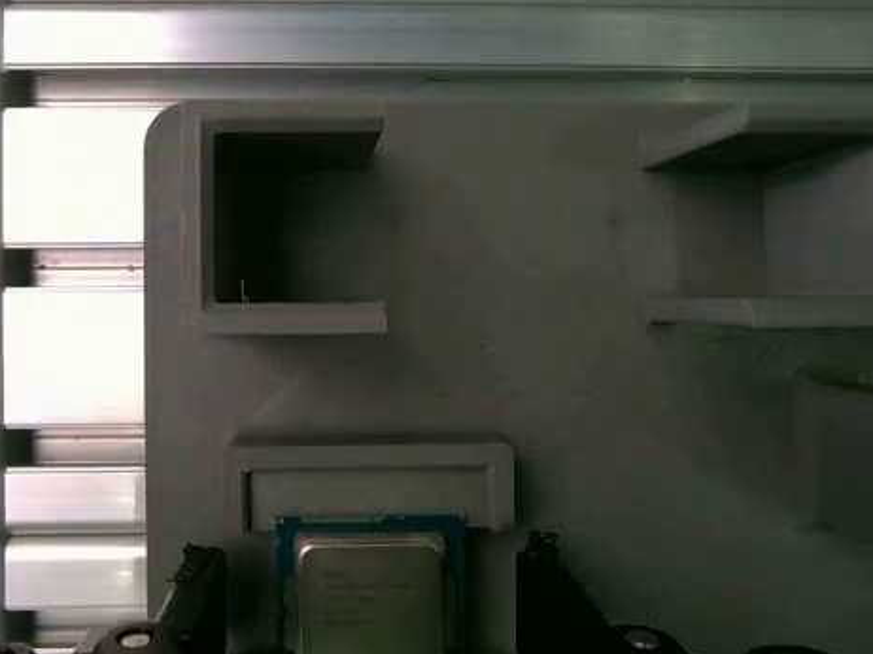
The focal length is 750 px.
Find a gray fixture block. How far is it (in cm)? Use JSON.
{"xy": [802, 203], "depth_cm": 14.9}
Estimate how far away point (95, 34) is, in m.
0.167
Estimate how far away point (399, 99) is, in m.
0.170
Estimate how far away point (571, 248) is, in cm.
16.2
